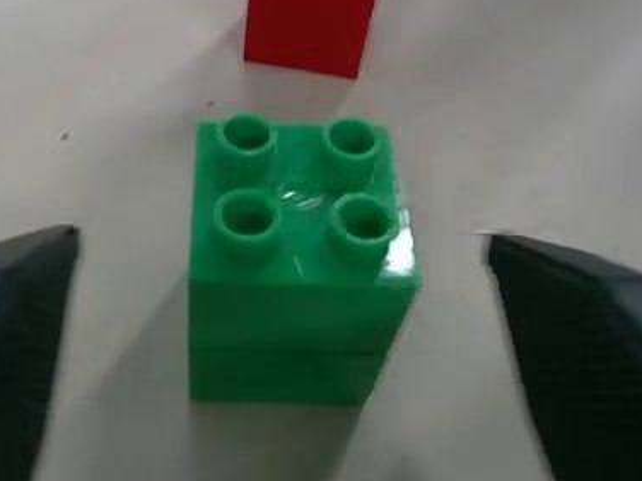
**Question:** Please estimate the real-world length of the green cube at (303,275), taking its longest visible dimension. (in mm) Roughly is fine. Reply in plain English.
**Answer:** Roughly 47 millimetres at its longest.

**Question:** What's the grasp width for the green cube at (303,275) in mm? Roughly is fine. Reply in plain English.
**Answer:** Maybe 32 millimetres.

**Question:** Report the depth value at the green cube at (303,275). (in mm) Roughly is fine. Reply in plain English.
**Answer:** Looks like 92 millimetres.

